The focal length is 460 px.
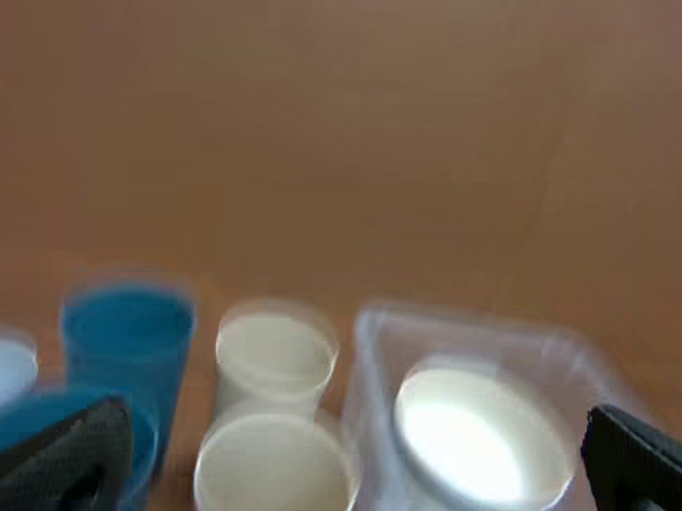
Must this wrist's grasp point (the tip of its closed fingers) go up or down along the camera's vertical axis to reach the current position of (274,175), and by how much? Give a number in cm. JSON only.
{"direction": "up", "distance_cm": 14.5}

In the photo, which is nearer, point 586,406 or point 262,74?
point 586,406

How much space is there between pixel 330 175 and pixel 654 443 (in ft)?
1.950

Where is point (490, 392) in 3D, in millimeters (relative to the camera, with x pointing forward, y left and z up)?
(502, -166, -152)

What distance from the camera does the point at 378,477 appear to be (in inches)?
13.29

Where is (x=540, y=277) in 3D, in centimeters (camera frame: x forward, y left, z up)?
(73.8, -32.6, -3.6)

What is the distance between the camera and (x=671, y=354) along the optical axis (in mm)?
825

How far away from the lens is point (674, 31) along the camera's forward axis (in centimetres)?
56.5

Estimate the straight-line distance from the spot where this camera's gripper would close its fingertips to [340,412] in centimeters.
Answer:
47.7

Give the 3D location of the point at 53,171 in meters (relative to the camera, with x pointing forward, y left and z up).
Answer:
(0.626, 0.381, 0.112)

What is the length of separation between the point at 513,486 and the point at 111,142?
62.7cm

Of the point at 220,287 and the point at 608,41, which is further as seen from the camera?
the point at 220,287

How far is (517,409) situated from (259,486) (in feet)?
0.992

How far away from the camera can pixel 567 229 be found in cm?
69.6

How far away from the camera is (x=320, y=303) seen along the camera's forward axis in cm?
74.3

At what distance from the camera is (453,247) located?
707 millimetres

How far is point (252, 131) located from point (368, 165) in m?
0.162

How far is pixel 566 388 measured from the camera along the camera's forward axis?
0.520 m

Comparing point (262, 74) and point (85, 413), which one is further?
point (262, 74)

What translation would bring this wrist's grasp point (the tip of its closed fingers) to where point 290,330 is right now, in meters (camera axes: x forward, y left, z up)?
(0.300, 0.046, -0.029)

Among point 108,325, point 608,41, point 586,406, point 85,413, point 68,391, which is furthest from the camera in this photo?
point 608,41

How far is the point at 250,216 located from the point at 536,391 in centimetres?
44.7

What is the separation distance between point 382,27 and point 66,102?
404 millimetres

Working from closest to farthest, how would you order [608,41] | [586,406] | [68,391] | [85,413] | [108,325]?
[85,413] → [68,391] → [108,325] → [586,406] → [608,41]

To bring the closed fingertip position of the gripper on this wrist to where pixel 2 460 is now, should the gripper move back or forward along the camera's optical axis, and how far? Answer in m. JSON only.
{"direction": "back", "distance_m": 0.027}

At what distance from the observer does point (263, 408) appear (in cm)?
32.0

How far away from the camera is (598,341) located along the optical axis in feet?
2.643
